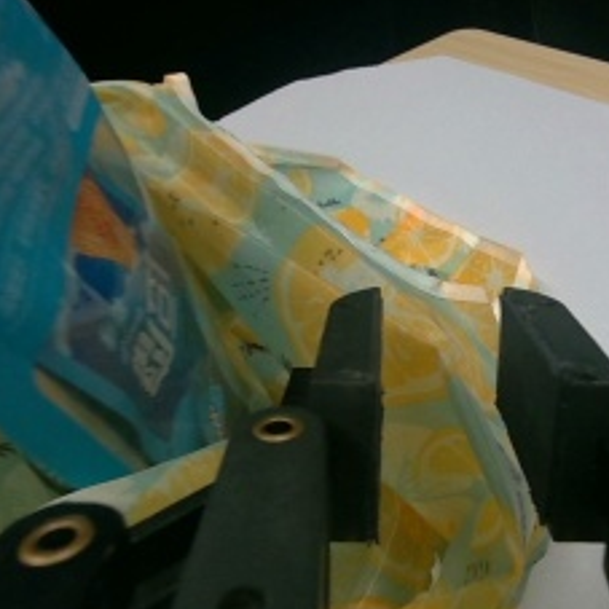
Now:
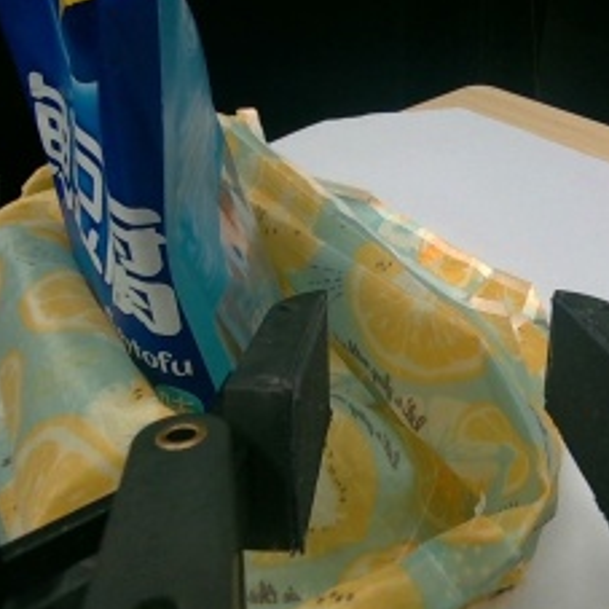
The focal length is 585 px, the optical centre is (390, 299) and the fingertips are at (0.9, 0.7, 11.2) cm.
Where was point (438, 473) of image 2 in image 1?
[400, 511]
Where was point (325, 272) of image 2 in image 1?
[249, 271]
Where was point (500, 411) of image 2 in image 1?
[469, 439]
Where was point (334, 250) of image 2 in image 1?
[263, 242]
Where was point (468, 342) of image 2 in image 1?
[426, 355]
